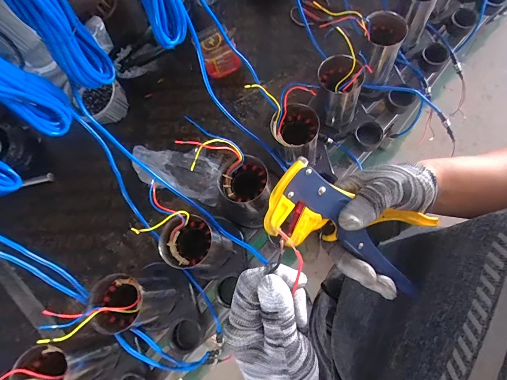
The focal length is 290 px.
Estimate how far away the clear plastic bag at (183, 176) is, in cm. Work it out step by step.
Edge pixels: (132, 153), (218, 184)
Actual span: about 22.2 cm
Span in pixels = sqrt((218 - 132)^2 + (184 - 153)^2) = 91 px
Distance from the camera = focal length * actual span / span in pixels = 290 * 22.2 / 91 = 70.7 cm
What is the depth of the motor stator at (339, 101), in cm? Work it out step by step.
Edge pixels: (347, 54), (327, 126)
Actual span: about 16.6 cm
Span in pixels = sqrt((347 - 327)^2 + (126 - 54)^2) = 75 px
Distance from the camera = focal length * actual span / span in pixels = 290 * 16.6 / 75 = 64.2 cm
